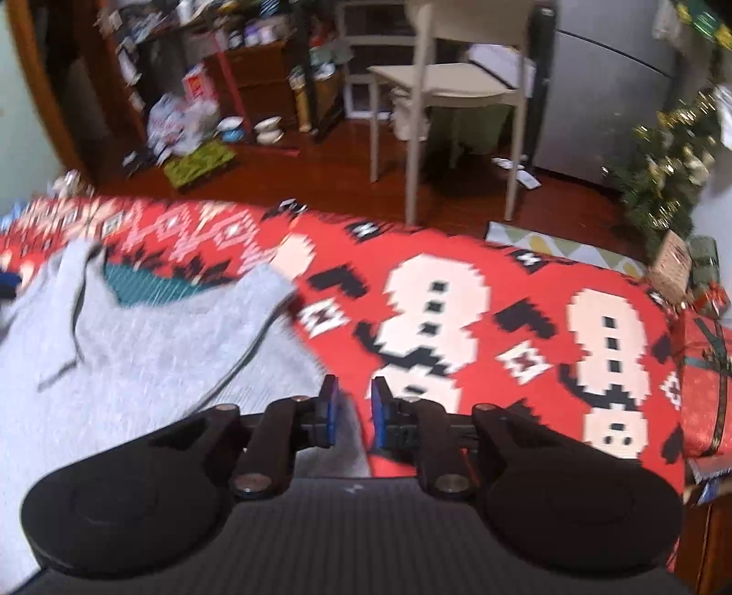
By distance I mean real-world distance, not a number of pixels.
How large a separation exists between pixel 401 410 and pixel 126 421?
17.1 centimetres

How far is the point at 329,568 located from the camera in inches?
1.43

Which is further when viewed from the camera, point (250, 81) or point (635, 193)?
point (250, 81)

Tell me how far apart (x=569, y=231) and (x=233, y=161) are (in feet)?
4.63

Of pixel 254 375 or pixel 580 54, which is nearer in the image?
pixel 254 375

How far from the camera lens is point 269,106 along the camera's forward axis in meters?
1.44

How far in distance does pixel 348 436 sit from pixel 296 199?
111.0cm

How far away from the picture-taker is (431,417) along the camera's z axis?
0.09 m

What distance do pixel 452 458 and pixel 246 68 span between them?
176.2 cm

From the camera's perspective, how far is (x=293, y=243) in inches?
10.28

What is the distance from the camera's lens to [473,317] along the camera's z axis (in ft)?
0.67

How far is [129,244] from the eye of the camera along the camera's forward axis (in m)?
0.29

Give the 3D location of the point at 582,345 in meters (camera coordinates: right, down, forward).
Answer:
(0.147, 0.028, 0.180)

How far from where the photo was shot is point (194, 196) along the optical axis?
4.104 feet

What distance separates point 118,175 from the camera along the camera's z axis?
154.2 centimetres

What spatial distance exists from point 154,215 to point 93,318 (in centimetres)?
14.7

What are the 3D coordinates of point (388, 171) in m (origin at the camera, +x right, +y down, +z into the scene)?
(0.136, -0.496, 1.227)

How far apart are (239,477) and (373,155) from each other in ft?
3.91

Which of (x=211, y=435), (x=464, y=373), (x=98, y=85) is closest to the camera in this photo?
(x=211, y=435)

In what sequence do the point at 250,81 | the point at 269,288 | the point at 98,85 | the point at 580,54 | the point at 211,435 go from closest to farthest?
the point at 211,435 < the point at 269,288 < the point at 580,54 < the point at 250,81 < the point at 98,85

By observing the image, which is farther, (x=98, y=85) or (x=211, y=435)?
(x=98, y=85)

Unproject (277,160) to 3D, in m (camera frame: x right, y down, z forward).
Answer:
(-0.329, -0.610, 1.363)

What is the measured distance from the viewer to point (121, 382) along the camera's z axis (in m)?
0.18
